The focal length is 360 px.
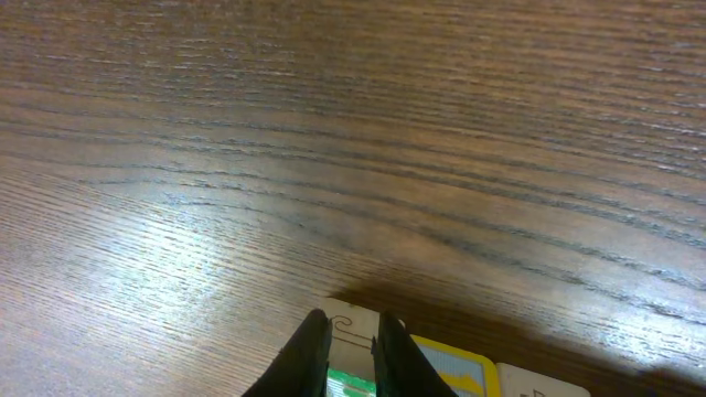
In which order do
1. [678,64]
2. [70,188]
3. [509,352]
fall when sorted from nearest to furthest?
[678,64]
[509,352]
[70,188]

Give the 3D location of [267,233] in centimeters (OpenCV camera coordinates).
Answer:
(-2.9, 1.2, 12.5)

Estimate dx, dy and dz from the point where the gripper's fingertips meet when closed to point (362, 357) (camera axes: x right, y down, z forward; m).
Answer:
(0.004, 0.011, 0.008)

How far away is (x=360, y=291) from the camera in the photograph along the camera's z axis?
0.122m

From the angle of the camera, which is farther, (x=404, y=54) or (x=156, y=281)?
(x=156, y=281)

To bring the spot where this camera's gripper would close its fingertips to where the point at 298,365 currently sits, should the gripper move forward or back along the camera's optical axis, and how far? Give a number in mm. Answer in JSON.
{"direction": "back", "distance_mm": 30}

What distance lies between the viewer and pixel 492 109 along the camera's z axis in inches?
3.79

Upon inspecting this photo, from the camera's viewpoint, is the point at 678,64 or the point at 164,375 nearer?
the point at 678,64

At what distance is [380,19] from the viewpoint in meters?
0.097

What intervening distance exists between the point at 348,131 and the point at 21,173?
0.142m

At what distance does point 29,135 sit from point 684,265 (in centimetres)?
22.5

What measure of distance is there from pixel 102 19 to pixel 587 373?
0.634 ft

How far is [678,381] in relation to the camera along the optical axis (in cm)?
10.4

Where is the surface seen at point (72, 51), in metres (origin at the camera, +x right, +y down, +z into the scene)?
(-0.097, -0.051, 0.124)

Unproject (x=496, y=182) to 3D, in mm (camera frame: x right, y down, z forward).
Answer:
(42, -4, 101)

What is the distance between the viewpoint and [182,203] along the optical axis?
0.429ft

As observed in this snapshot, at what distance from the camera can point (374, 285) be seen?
120 millimetres

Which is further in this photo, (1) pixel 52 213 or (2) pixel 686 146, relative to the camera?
(1) pixel 52 213

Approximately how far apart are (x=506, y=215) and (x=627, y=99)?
4.0 cm

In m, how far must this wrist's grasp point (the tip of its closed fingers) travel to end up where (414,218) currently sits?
0.038

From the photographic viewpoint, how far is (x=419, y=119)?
4.00 inches

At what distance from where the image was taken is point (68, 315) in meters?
0.166

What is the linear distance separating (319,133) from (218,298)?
0.255ft

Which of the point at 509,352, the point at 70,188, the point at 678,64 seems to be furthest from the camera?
the point at 70,188

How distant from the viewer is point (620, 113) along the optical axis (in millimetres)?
89

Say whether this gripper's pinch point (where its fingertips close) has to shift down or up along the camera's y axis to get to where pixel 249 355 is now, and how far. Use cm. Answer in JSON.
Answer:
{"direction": "down", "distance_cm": 2.9}
